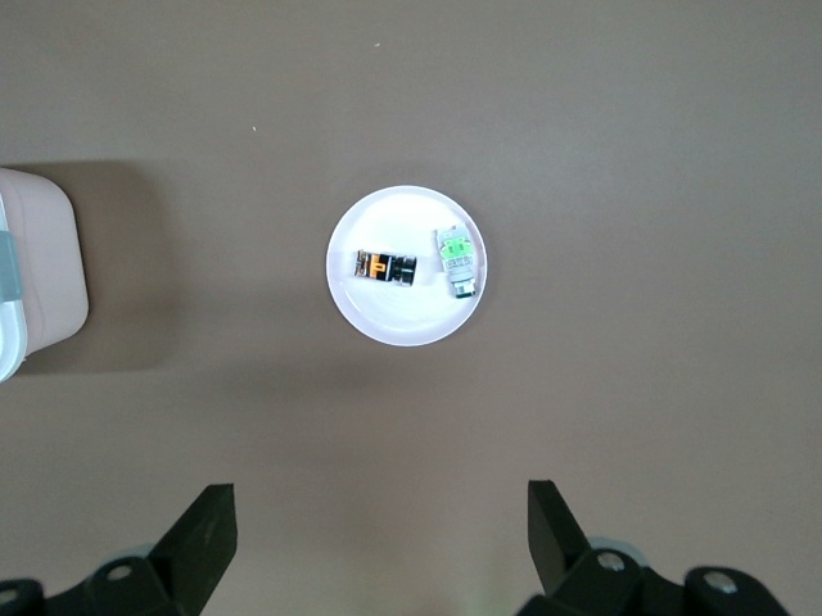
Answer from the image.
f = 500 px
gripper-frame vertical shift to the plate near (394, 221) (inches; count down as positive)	-4
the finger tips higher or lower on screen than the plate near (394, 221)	lower
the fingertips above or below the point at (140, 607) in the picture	above
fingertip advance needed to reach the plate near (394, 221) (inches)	17
